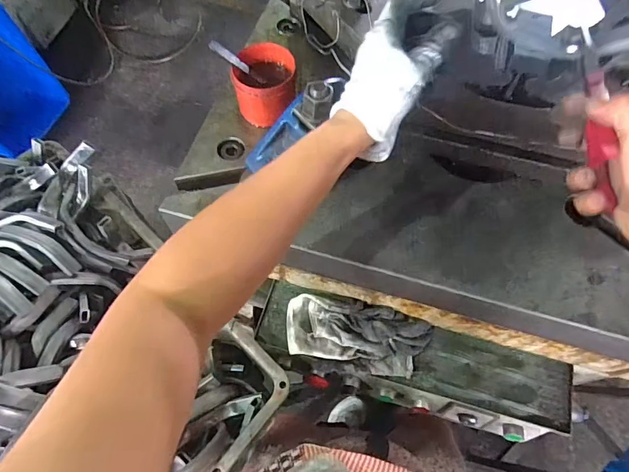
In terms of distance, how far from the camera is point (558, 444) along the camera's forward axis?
1.190m

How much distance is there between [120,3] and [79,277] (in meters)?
1.744

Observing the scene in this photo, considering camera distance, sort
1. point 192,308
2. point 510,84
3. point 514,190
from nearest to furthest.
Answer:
point 192,308 → point 510,84 → point 514,190

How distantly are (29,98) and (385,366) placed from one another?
158.3 centimetres

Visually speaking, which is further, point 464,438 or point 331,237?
point 464,438

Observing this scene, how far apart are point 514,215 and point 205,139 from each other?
15.26 inches

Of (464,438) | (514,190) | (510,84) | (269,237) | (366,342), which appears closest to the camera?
(269,237)

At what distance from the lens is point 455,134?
0.506m

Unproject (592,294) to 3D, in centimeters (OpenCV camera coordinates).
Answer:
(30.5, 6.4, 45.7)

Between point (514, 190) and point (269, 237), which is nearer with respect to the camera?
point (269, 237)

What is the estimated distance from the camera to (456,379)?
0.556m

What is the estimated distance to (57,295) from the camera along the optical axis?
557 mm

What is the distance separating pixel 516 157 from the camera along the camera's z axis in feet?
1.623

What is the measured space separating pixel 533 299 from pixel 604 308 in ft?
0.242

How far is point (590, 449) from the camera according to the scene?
44.73 inches

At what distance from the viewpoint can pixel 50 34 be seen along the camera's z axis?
5.648 feet

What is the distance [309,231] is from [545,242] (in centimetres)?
27.4

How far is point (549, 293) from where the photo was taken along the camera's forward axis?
1.521 ft

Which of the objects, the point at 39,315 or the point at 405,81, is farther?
the point at 39,315

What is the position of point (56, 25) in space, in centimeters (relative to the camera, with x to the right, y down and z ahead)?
(-107.8, -87.9, 174.3)

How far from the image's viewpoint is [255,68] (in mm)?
517

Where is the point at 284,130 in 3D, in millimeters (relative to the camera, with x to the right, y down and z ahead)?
(-34, -119, 472)

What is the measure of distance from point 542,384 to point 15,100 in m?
1.738
